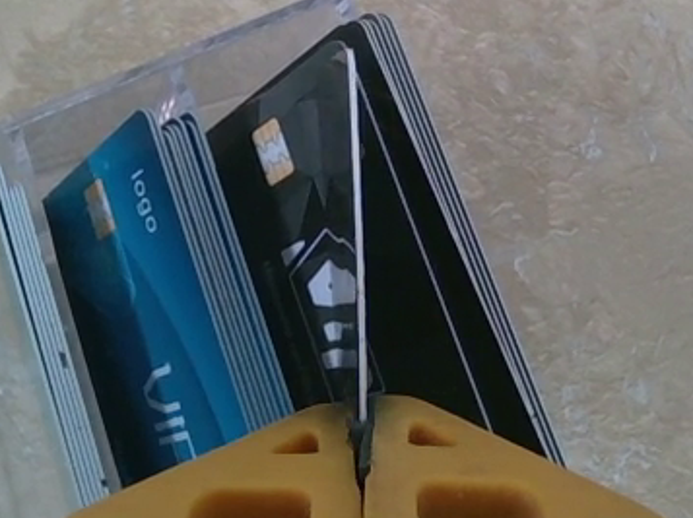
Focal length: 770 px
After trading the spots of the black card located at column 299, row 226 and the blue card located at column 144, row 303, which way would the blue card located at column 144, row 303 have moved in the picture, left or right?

Right.

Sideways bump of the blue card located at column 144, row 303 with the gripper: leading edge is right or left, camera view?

Left.

